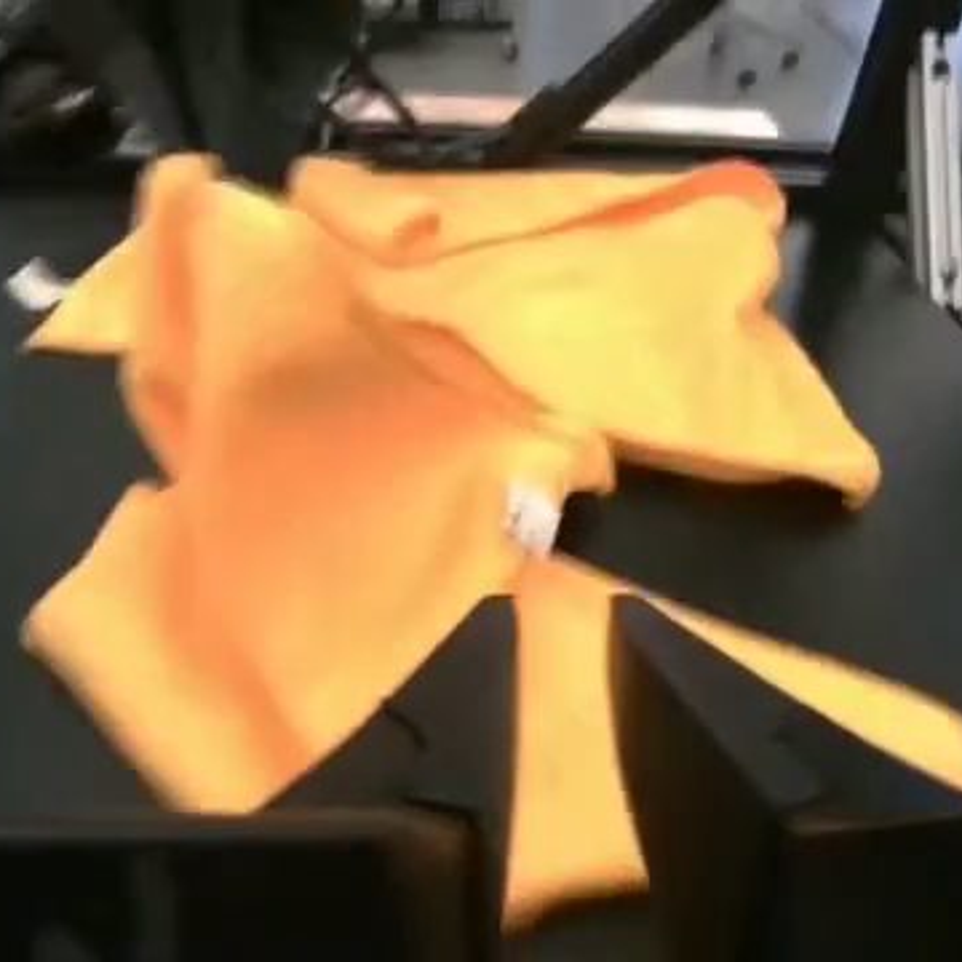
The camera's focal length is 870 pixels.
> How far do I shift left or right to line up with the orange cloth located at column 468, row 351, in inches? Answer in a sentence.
To line the gripper up with the orange cloth located at column 468, row 351, it needs to move 0.7 inches left.
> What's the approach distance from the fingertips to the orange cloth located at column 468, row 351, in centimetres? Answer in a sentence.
The remaining forward travel before the fingers are even with the orange cloth located at column 468, row 351 is 26.0 centimetres.
